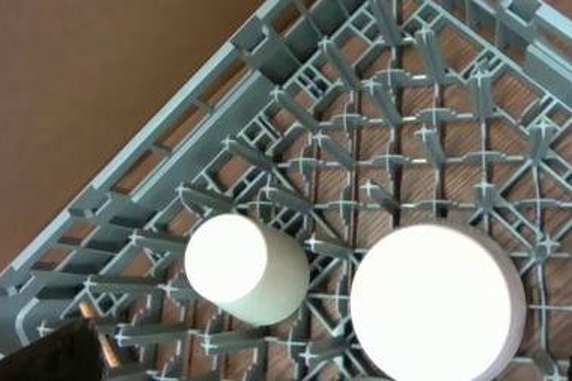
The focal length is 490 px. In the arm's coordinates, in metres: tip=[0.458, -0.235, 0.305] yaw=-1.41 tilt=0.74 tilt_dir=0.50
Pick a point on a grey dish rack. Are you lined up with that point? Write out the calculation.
Grey dish rack: at (407, 100)
Going straight down, the gripper lands at: (436, 314)
Error right in the image: about -0.026 m
Error up in the image: about 0.173 m
Image right, in the arm's axes = (cos(yaw), sin(yaw)) = (cos(-1.41), sin(-1.41)) = (0.160, -0.987)
Image up, in the arm's axes = (-sin(yaw), cos(yaw)) = (0.987, 0.160)
Move = error right * image right + error up * image up = -0.026 * (0.160, -0.987) + 0.173 * (0.987, 0.160) = (0.167, 0.053) m
Target = tip + move = (0.458, -0.235) + (0.167, 0.053) = (0.625, -0.182) m
Distance to move = sqrt(0.167^2 + 0.053^2) = 0.175 m
Lined up (within 0.02 m)? 0.175 >= 0.02, so no
